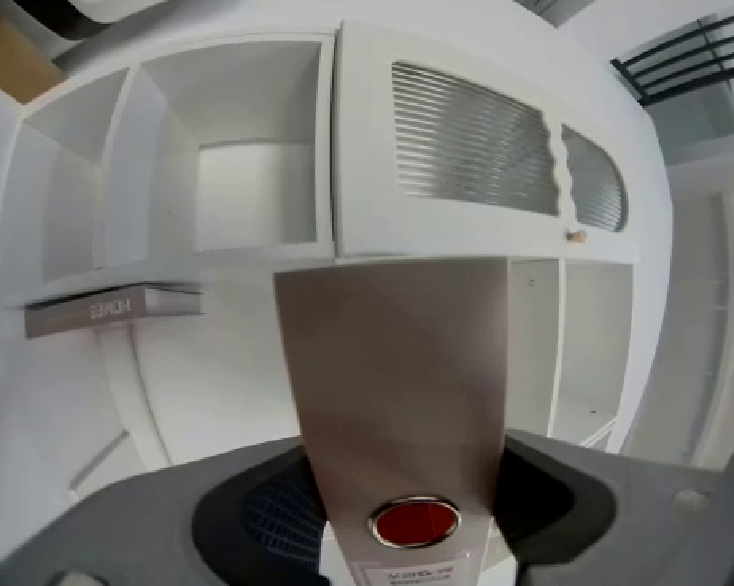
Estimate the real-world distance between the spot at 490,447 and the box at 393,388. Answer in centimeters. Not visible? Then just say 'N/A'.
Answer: 3.7 centimeters
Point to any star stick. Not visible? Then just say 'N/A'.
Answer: N/A
